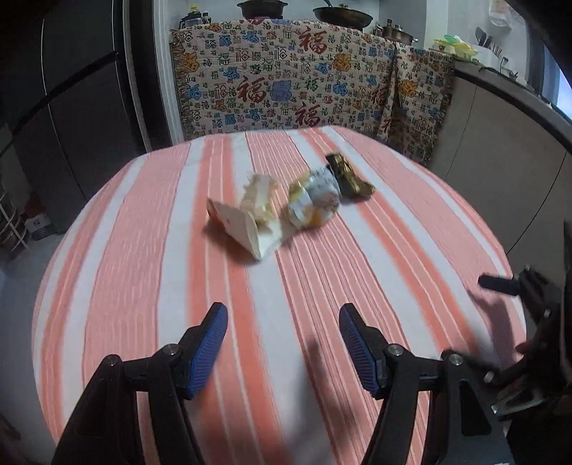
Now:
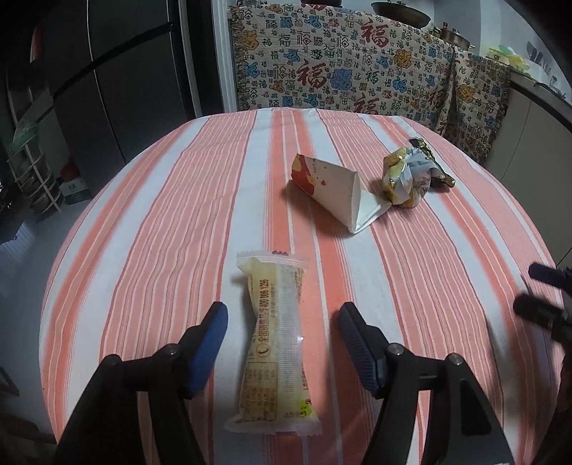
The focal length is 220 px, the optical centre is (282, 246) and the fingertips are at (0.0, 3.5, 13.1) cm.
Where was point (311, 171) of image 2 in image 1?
[218, 212]
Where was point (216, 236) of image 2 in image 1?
[153, 275]
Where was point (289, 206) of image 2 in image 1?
[207, 242]
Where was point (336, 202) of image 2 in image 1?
[240, 236]
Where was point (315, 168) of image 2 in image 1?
[220, 210]
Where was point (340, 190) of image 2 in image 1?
[240, 227]
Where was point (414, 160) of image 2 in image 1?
[314, 185]
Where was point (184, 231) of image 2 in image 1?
[130, 273]
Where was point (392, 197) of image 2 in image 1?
[293, 223]
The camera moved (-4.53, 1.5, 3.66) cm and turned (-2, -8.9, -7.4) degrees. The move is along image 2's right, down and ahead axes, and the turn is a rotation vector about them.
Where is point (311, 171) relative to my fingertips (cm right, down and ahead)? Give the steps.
Same point in image 1: (218, 212)
Lens distortion: too large to triangulate
Estimated depth ≈ 15.9 cm
Right of the camera ≈ 2.2 cm
Down from the camera ≈ -5.7 cm
From the fingertips = (right, down, depth) - fingertips = (2.2, -5.7, 15.9) - (0.0, 3.5, 13.1) = (2.2, -9.2, 2.8) cm
Between the fingers? no
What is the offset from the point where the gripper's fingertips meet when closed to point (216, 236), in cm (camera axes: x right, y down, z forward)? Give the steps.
Same point in image 1: (153, 275)
Lens distortion: too large to triangulate
Estimated depth ≈ 16.1 cm
Right of the camera ≈ -5.0 cm
Down from the camera ≈ -0.7 cm
From the fingertips = (right, down, depth) - fingertips = (-5.0, -0.7, 16.1) - (0.0, 3.5, 13.1) = (-5.0, -4.2, 3.0) cm
Between the fingers? no
